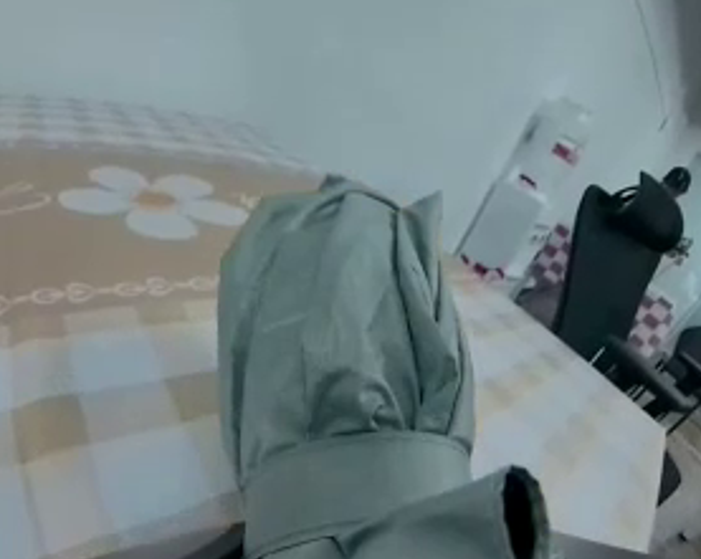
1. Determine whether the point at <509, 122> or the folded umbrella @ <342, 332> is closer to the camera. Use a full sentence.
Of the point at <509, 122> and the folded umbrella @ <342, 332>, nearest the camera position is the folded umbrella @ <342, 332>.
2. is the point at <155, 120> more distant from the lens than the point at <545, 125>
No.
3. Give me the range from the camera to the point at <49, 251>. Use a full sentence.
The point at <49, 251> sits 0.236 metres from the camera.
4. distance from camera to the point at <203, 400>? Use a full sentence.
In this image, the depth of the point at <203, 400> is roughly 0.184 metres.
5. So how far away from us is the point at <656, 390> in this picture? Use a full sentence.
The point at <656, 390> is at a depth of 0.592 metres.
